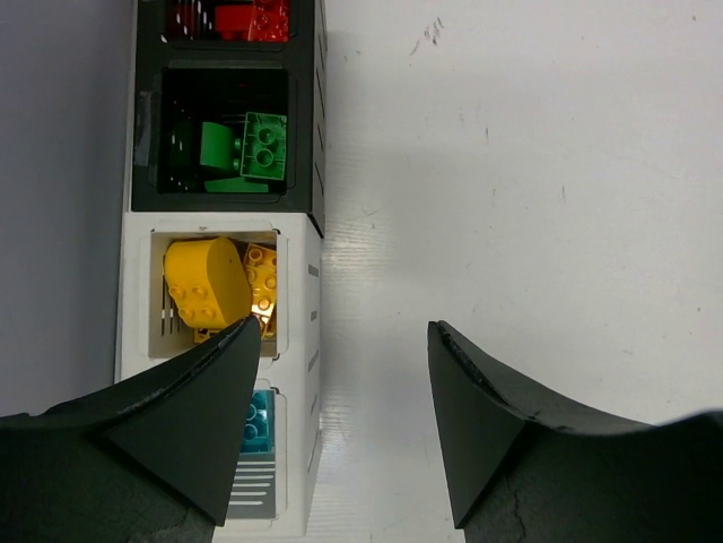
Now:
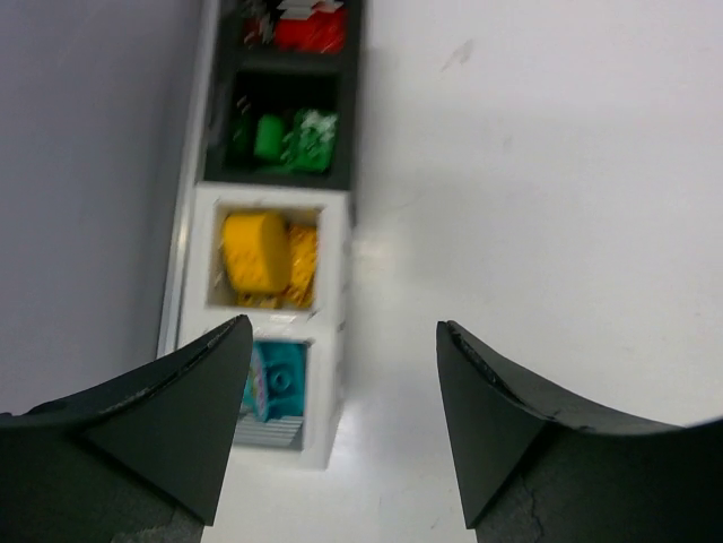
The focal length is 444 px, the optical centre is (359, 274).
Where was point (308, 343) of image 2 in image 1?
[275, 390]
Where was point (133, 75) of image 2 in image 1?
[50, 79]
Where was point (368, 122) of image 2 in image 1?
[332, 117]
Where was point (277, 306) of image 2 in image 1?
hidden
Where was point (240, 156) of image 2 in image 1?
[184, 168]
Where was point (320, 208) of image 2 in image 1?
[278, 229]
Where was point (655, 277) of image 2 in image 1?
[655, 270]
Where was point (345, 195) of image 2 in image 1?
[305, 212]
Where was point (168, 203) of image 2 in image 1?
[114, 221]
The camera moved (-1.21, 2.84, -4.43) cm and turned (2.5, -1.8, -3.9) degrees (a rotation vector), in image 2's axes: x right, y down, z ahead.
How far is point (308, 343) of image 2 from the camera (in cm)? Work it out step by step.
Match in image 1: (275, 390)
Lens distortion: small
With the camera's turn undone = (275, 390) rotated by (-2.5, 1.8, 3.9) degrees = (280, 405)
Shift in y = 405 - 343 = 62 px
Pixels from centre = 405 - 274 = 131 px
Depth = (focal length × move down - pixels from centre × move ahead) / shift = (444 × 2.84 - 131 × (-4.43)) / 62 = (1260.96 - (-580.33)) / 62 = 1841.29 / 62 = 29.7 cm
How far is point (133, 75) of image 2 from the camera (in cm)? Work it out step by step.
Match in image 1: (50, 79)
Lens distortion: small
With the camera's turn undone = (50, 79) rotated by (-2.5, 1.8, 3.9) degrees = (88, 86)
Shift in x = 88 - 133 = -45 px
Pixels from centre = 88 - 359 = -271 px
Depth = (focal length × move right - pixels from centre × move ahead) / shift = (444 × (-1.21) - (-271) × (-4.43)) / (-45) = (-537.24 - 1200.53) / (-45) = -1737.77 / (-45) = 38.6 cm
